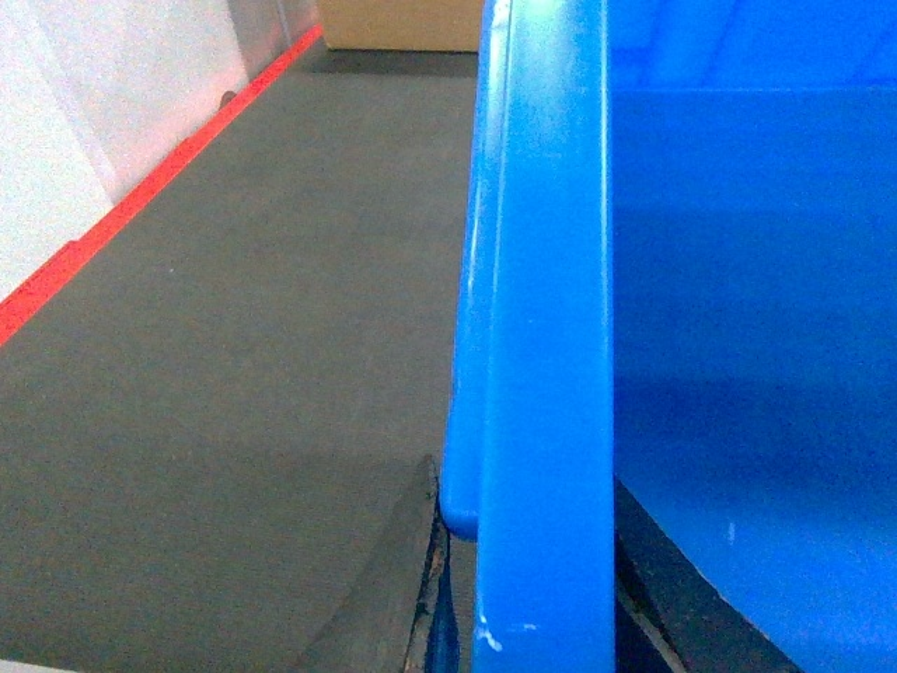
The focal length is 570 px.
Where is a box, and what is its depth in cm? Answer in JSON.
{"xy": [545, 351], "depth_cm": 6.9}
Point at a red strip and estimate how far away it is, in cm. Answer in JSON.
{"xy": [154, 182], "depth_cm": 75.4}
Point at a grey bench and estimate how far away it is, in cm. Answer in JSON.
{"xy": [240, 337], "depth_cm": 51.4}
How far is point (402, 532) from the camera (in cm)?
8.1
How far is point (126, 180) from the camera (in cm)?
74.0
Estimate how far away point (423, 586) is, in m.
0.075
